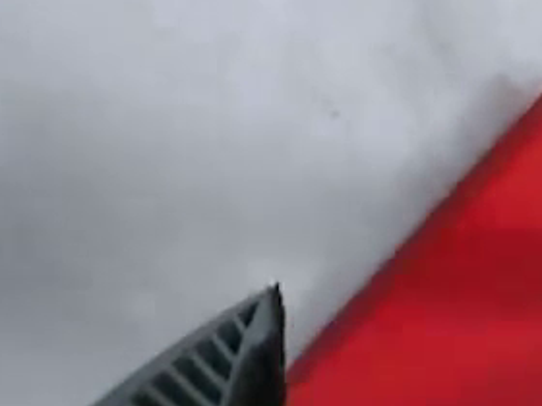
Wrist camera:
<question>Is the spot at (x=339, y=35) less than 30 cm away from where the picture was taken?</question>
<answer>Yes</answer>
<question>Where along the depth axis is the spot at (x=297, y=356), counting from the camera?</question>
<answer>0.149 m</answer>
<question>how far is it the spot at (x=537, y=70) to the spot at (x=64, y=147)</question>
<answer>0.071 m</answer>
